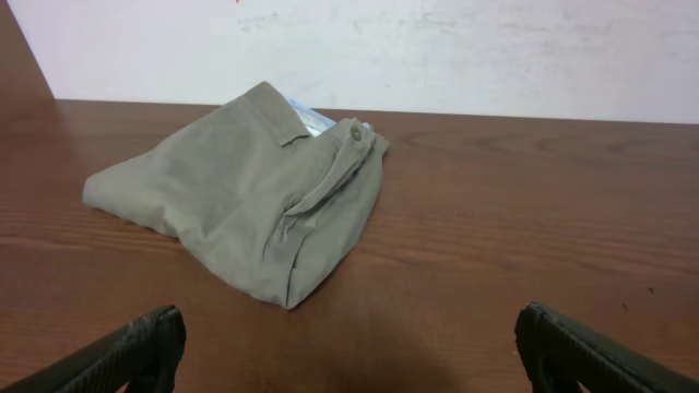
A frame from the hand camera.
[INFO] proximity winner the surface at column 370, row 355 vs the surface at column 61, row 200: The surface at column 370, row 355
[INFO] the surface at column 486, row 221 z-depth: 38.1 cm
[INFO] the surface at column 460, row 187 range from camera: 43.0 cm
[INFO] shallower of the surface at column 58, row 263 and the surface at column 483, row 118: The surface at column 58, row 263
